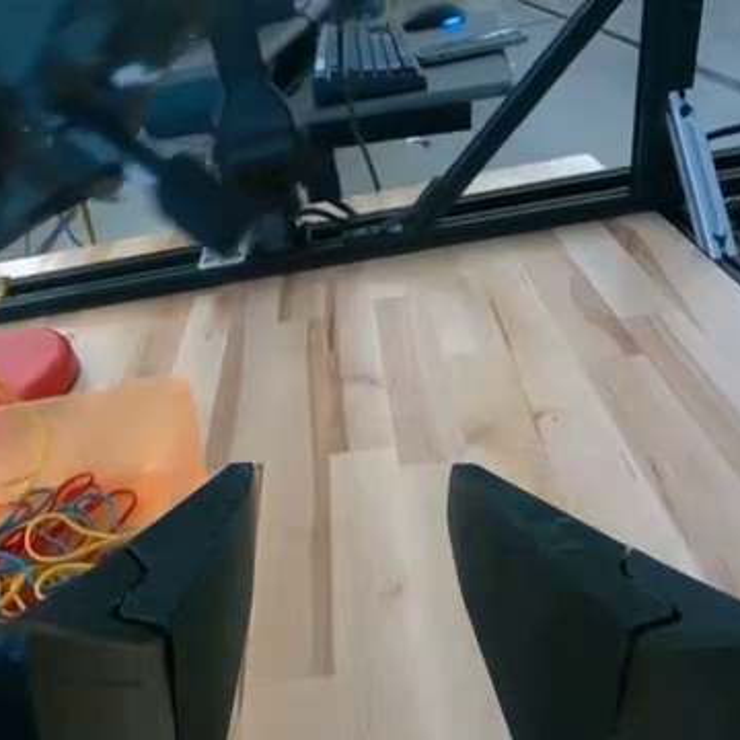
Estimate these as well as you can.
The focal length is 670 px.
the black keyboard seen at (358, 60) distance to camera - 37.2 inches.
